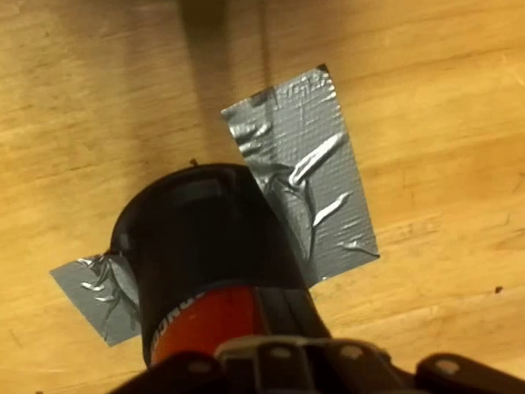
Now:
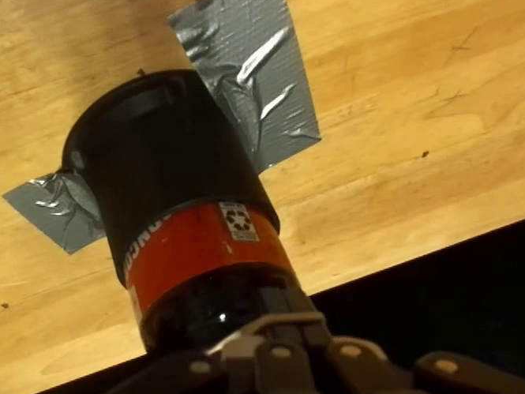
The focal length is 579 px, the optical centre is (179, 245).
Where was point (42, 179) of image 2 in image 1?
[89, 259]
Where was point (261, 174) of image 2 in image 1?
[313, 287]
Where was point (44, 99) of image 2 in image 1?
[99, 178]
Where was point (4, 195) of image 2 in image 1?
[51, 271]
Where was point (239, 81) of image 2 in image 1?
[291, 182]
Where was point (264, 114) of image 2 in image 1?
[318, 221]
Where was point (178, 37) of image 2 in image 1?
[231, 131]
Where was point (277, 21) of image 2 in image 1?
[331, 126]
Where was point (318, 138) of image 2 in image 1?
[376, 255]
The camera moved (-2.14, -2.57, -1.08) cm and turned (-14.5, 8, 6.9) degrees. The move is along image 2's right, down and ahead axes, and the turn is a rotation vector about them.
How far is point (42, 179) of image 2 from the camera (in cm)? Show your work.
Same point in image 1: (89, 259)
Lens distortion: small
With the camera's turn undone = (89, 259) rotated by (14.5, -8, -6.9) degrees = (-6, 125)
Disparity in y = 125 − 179 = -54 px
Pixels from centre = 125 − 245 = -120 px
Depth = (focal length × move down − pixels from centre × move ahead) / disparity = (579 × (-2.57) − (-120) × (-1.08)) / (-54) = (-1488.03 − 129.6) / (-54) = -1617.63 / (-54) = 30.0 cm
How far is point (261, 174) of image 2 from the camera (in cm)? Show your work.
Same point in image 1: (313, 287)
Lens distortion: small
With the camera's turn undone = (313, 287) rotated by (14.5, -8, -6.9) degrees = (226, 128)
Disparity in y = 128 − 174 = -46 px
Pixels from centre = 128 − 245 = -117 px
Depth = (focal length × move down − pixels from centre × move ahead) / disparity = (579 × (-2.57) − (-117) × (-1.08)) / (-46) = (-1488.03 − 126.36) / (-46) = -1614.39 / (-46) = 35.1 cm
